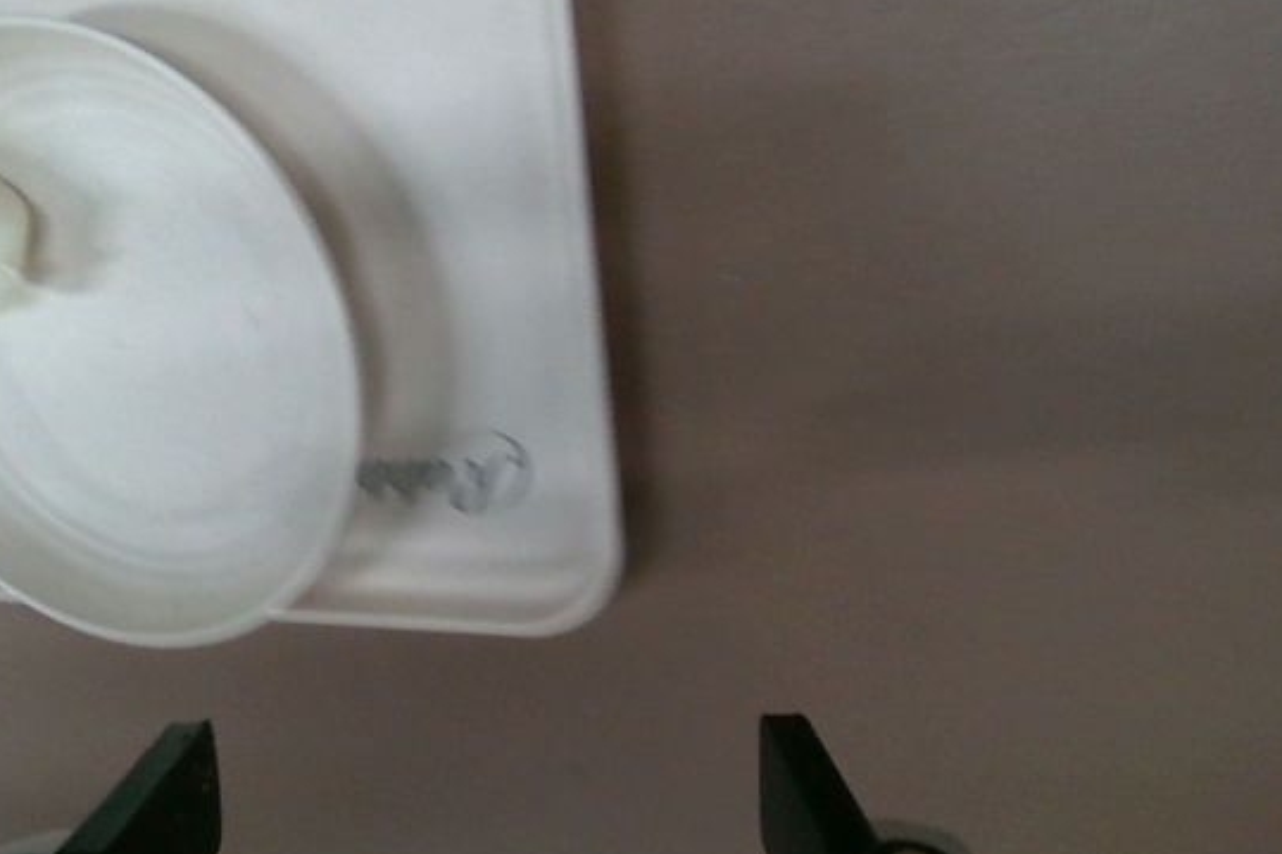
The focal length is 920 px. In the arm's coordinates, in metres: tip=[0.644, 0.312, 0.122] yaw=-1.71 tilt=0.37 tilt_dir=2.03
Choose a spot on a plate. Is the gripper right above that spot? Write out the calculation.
Plate: pixel (129, 441)
Where the gripper would land: (634, 476)
Gap right in the image ≈ -0.180 m
Gap up in the image ≈ -0.007 m (measured in the arm's xy plane; from this camera angle, the point appears above the landing spot)
Image right, in the arm's axes = (cos(yaw), sin(yaw)) = (cos(-1.71), sin(-1.71)) = (-0.139, -0.990)
Image up, in the arm's axes = (-sin(yaw), cos(yaw)) = (0.990, -0.139)
Move = gap right · image right + gap up · image up = -0.180 · (-0.139, -0.990) + (-0.007) · (0.990, -0.139) = (0.018, 0.179) m
New position = tip + move = (0.644, 0.312) + (0.018, 0.179) = (0.662, 0.491) m
Length of the move = √(0.018² + 0.179²) = 0.180 m
Lined up (within 0.02 m)? 0.180 ≥ 0.02, so no
